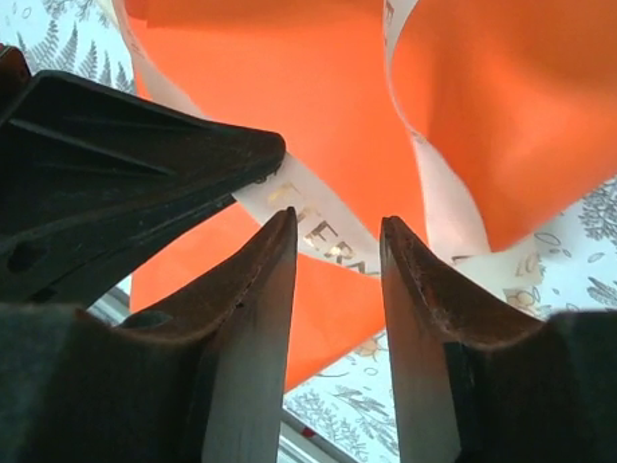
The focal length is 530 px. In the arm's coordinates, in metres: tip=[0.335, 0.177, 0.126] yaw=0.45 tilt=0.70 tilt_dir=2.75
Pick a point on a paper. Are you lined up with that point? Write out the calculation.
Paper: at (582, 36)
Where the gripper would land if it went straight down: (417, 157)
Offset right in the image ≈ 0.050 m
Offset up in the image ≈ 0.048 m
Image right, in the arm's axes = (cos(yaw), sin(yaw)) = (cos(0.45), sin(0.45)) = (0.900, 0.435)
Image up, in the arm's axes = (-sin(yaw), cos(yaw)) = (-0.435, 0.900)
Move = offset right × image right + offset up × image up = 0.050 × (0.900, 0.435) + 0.048 × (-0.435, 0.900) = (0.024, 0.065) m
Goal = tip + move = (0.335, 0.177) + (0.024, 0.065) = (0.359, 0.242) m
Distance to move = √(0.024² + 0.065²) = 0.069 m
Lined up (within 0.02 m)? 0.069 ≥ 0.02, so no
